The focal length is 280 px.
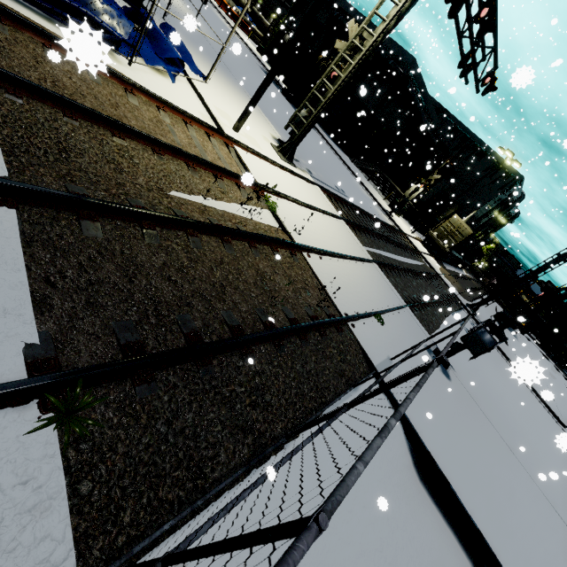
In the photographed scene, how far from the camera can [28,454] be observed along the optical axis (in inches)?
73.8

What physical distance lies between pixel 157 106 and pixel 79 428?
7.18 metres

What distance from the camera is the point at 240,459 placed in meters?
2.97

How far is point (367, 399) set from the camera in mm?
2840

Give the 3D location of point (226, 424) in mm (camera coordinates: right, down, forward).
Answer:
(-612, 1513, 3035)

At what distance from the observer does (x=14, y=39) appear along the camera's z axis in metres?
4.61

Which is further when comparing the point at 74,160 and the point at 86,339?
the point at 74,160

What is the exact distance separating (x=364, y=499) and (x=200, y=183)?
6167 millimetres

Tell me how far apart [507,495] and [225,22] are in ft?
174

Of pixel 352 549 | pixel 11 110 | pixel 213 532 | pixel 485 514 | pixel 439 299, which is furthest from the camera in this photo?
pixel 439 299

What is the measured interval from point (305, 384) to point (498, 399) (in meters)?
12.8

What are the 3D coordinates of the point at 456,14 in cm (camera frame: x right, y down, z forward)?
(663, -1030, 1086)

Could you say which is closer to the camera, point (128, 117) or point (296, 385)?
point (296, 385)

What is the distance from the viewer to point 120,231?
362 cm

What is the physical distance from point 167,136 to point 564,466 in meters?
20.6

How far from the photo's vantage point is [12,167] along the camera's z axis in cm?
322

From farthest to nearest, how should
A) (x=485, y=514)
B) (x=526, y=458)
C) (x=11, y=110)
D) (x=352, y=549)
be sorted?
(x=526, y=458)
(x=485, y=514)
(x=11, y=110)
(x=352, y=549)

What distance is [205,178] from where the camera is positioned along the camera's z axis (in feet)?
20.4

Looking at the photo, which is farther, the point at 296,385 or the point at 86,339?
the point at 296,385

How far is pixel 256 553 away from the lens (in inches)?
101

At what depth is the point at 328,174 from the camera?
18.8m

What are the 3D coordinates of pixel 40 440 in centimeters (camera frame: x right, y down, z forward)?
(-167, 108, 195)

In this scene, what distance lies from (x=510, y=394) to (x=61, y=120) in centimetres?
2016
